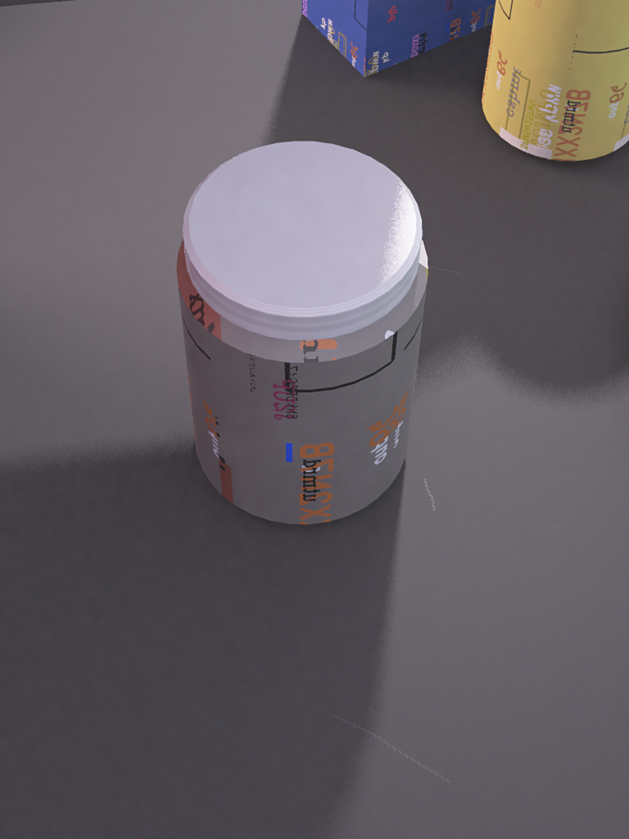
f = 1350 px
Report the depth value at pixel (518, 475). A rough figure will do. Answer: That's 51 centimetres.
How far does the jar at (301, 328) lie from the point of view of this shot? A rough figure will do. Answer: I'd estimate 41 centimetres.
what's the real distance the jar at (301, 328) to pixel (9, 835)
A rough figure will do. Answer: Roughly 19 centimetres.
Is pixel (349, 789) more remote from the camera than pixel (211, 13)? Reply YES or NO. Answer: NO.
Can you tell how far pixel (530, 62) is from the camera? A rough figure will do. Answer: About 57 centimetres.
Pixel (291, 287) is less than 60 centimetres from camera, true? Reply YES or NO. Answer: YES.
